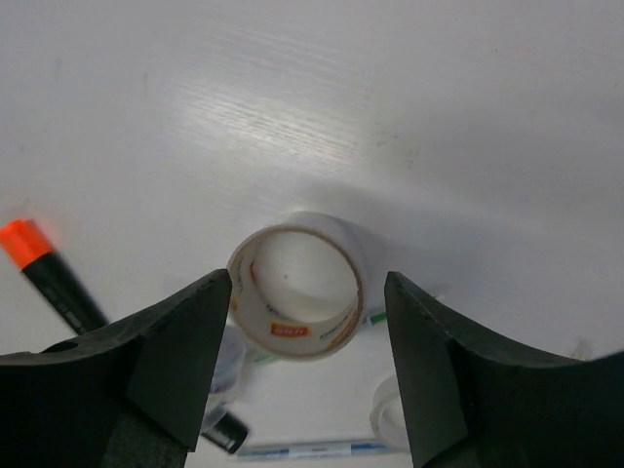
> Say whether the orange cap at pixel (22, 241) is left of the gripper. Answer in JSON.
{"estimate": true}
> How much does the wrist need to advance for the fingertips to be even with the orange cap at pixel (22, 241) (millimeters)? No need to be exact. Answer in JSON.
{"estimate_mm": 89}
